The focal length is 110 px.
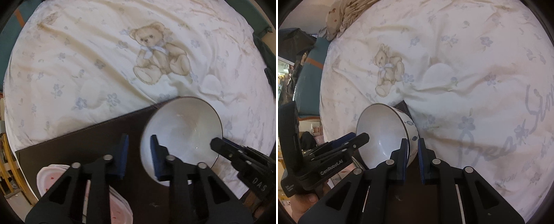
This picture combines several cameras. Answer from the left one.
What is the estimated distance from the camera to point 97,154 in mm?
150

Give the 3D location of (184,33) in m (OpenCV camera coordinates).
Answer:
(0.092, -0.155, 0.157)

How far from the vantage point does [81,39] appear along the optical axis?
158 millimetres

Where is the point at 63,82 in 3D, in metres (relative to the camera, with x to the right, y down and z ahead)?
(-0.139, -0.053, 0.156)

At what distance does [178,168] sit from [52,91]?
8.93 inches

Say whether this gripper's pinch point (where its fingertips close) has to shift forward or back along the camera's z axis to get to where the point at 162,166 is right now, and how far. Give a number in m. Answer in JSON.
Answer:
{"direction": "back", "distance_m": 0.061}

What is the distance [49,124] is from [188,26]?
1.145ft

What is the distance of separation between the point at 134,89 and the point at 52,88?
0.16 metres

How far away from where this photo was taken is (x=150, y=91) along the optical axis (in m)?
0.16

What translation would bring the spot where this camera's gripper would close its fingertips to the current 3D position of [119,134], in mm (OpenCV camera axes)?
(-29, 0, 25)

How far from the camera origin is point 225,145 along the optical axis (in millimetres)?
91

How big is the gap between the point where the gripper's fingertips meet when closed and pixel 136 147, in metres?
0.03

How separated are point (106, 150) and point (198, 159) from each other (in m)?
0.14

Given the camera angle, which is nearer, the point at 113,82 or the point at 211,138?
the point at 211,138

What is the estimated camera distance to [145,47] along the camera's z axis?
0.544 feet

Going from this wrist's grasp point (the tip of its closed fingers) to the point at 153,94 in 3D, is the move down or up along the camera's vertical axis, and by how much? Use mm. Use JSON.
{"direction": "up", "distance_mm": 59}

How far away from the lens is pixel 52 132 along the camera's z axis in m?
0.15

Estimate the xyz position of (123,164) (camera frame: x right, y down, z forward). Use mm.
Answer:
(-13, 44, 80)

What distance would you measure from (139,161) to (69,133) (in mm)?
125

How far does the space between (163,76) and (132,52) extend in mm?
70

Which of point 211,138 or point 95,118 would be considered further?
point 95,118

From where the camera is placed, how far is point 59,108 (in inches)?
5.98

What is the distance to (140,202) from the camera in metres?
0.15

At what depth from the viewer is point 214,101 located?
0.15 metres

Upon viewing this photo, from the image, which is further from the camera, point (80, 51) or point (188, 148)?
point (80, 51)
